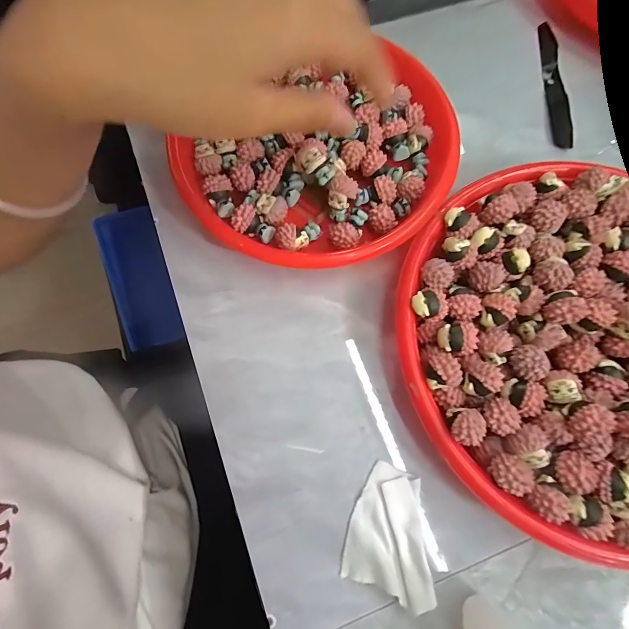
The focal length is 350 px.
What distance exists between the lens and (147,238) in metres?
0.942

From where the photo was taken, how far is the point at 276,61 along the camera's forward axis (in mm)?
136

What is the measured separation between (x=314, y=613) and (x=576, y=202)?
288 mm

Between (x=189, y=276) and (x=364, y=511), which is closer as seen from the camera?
(x=364, y=511)

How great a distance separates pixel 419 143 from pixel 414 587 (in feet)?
0.906

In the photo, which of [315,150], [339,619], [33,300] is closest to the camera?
[339,619]

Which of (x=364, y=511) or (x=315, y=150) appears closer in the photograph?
(x=364, y=511)

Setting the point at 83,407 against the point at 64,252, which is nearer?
the point at 83,407

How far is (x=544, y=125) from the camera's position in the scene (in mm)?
286

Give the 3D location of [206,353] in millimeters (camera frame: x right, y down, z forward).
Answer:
(-70, 25, 229)

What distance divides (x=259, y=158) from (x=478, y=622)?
1.012 feet

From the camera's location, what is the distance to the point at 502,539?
0.203 m

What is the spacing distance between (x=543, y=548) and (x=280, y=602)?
5.97 inches

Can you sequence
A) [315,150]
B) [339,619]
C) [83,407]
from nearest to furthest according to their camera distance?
[339,619] → [315,150] → [83,407]

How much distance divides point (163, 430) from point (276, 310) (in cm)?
21.3

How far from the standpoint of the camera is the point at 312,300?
0.242 m

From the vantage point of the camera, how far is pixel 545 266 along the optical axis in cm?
21.2

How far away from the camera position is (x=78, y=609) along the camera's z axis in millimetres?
222

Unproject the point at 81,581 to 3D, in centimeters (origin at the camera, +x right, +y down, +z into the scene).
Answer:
(-14.7, 16.9, 22.4)

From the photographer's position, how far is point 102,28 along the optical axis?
11.4 cm

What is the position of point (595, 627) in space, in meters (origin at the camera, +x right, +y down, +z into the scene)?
(0.152, 0.169, 0.191)

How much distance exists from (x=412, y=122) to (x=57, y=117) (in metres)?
0.223

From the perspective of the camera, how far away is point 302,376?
22.7 centimetres
